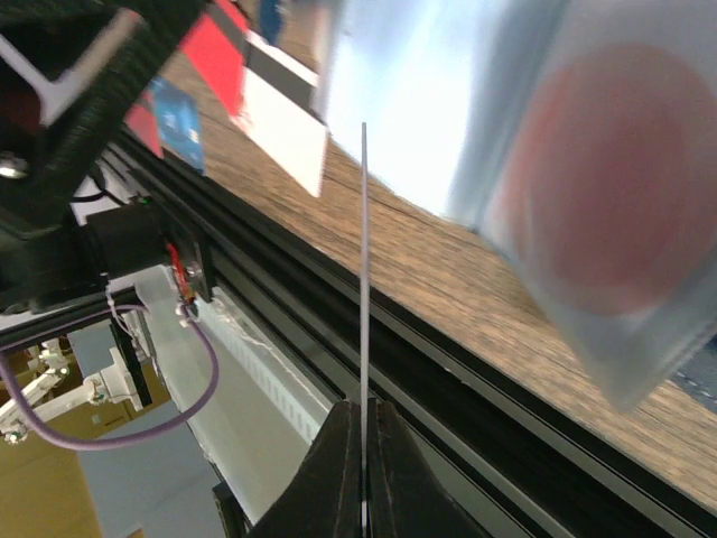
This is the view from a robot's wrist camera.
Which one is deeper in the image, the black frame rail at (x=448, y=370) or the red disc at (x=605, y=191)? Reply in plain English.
Given the red disc at (x=605, y=191) and the black frame rail at (x=448, y=370), the farther one from the lens is the black frame rail.
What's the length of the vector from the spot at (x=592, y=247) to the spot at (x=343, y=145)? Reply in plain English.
The direct distance between the spot at (x=592, y=247) and the spot at (x=343, y=145) works out to 9.1cm.
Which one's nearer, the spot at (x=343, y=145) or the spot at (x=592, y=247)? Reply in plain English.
In the comparison between the spot at (x=343, y=145) and the spot at (x=592, y=247), the closer to the camera is the spot at (x=592, y=247).
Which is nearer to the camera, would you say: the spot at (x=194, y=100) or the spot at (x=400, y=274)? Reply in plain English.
Of the spot at (x=194, y=100) and the spot at (x=400, y=274), the shallower in depth is the spot at (x=400, y=274).
